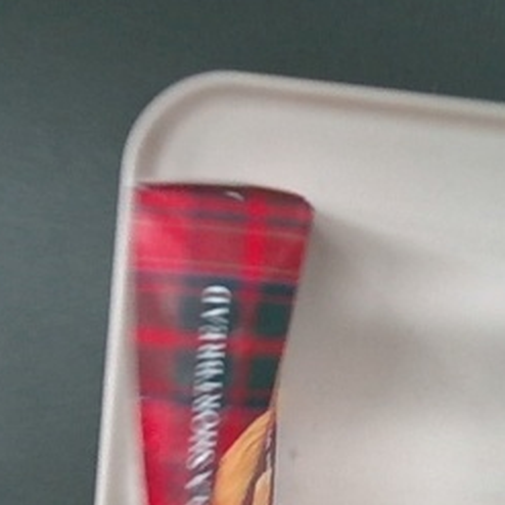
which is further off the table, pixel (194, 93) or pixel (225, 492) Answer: It's pixel (225, 492).
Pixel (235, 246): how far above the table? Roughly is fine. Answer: Its height is 4 inches.
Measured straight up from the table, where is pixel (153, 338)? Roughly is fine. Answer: It's 4 inches up.
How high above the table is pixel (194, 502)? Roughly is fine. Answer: Its height is 4 inches.
